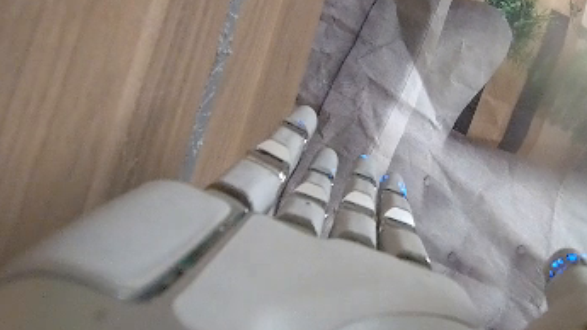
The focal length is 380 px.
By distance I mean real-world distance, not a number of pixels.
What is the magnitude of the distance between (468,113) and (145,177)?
0.421m

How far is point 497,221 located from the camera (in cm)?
47.5

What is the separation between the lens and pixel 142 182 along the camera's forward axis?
0.237 m

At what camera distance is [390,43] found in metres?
0.518

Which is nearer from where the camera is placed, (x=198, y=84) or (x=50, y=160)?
(x=50, y=160)

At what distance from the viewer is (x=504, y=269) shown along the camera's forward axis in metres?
0.469

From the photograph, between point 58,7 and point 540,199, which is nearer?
point 58,7

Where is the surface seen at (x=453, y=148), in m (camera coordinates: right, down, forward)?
(0.225, -0.021, 0.500)

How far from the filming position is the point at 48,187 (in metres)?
0.176

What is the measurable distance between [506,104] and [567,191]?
0.150 m

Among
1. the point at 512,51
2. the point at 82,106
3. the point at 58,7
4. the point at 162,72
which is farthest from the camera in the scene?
the point at 512,51

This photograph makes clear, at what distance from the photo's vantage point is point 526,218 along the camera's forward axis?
0.473m

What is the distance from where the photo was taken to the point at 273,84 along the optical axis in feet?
1.329

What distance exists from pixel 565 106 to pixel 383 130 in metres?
0.251

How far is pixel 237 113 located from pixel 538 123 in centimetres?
39.9

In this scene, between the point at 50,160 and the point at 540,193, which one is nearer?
the point at 50,160

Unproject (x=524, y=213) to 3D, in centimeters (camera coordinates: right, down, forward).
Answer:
(32.1, 6.4, 47.5)

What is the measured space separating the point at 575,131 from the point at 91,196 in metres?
0.531

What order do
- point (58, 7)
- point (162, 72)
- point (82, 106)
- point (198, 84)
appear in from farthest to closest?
point (198, 84)
point (162, 72)
point (82, 106)
point (58, 7)

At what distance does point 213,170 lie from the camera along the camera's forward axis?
12.89 inches

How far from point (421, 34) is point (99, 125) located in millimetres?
433

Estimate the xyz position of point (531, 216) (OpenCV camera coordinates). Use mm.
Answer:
(331, 69, 474)

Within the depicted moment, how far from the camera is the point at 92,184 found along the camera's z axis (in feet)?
0.651
